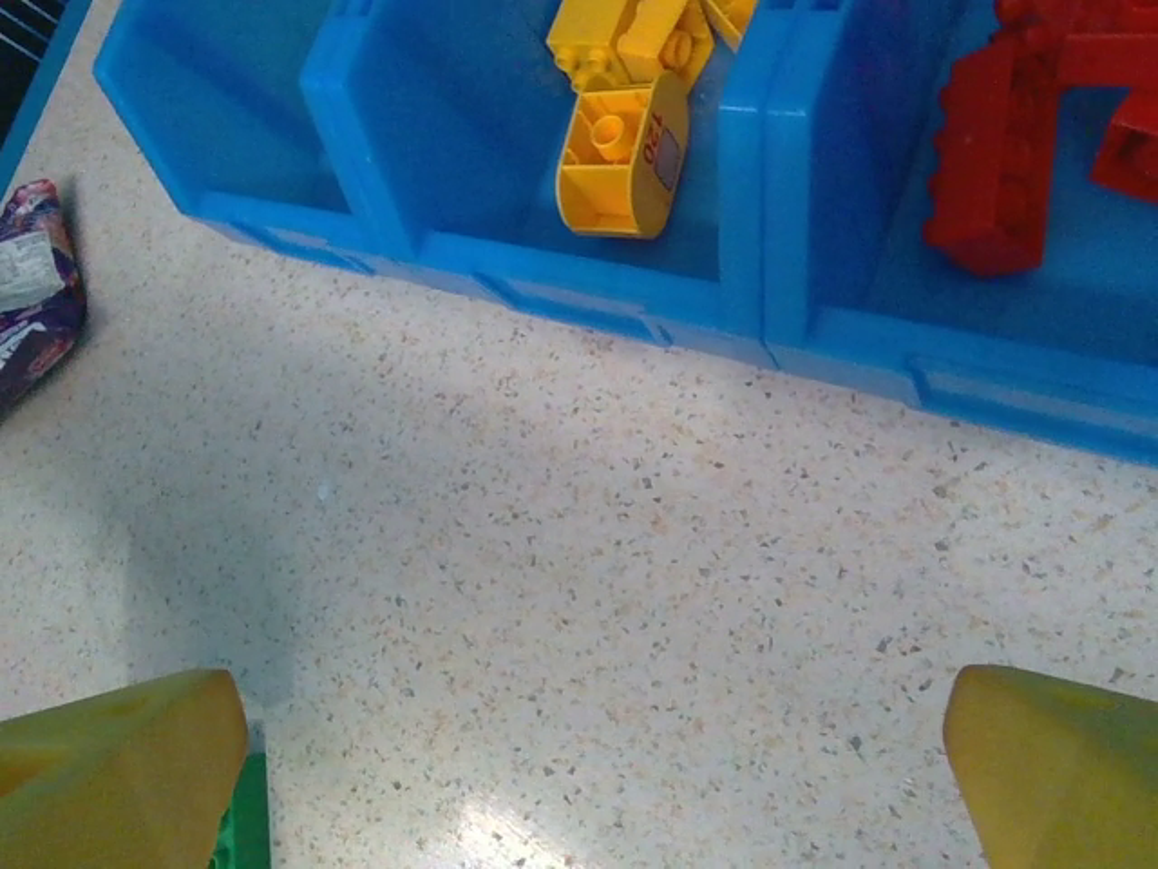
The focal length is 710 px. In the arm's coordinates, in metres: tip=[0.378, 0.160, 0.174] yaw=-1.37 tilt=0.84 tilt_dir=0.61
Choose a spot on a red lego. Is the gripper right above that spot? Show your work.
Red lego: pixel (1128, 158)
Going straight down, the gripper lands at: (791, 673)
Gap right in the image ≈ 0.115 m
Gap up in the image ≈ 0.146 m
Image right, in the arm's axes = (cos(yaw), sin(yaw)) = (cos(-1.37), sin(-1.37)) = (0.199, -0.980)
Image up, in the arm's axes = (-sin(yaw), cos(yaw)) = (0.980, 0.199)
Move = gap right × image right + gap up × image up = 0.115 × (0.199, -0.980) + 0.146 × (0.980, 0.199) = (0.166, -0.084) m
Goal = tip + move = (0.378, 0.160) + (0.166, -0.084) = (0.544, 0.076) m
Distance to move = √(0.166² + (-0.084)²) = 0.186 m
Lined up (within 0.02 m)? 0.186 ≥ 0.02, so no
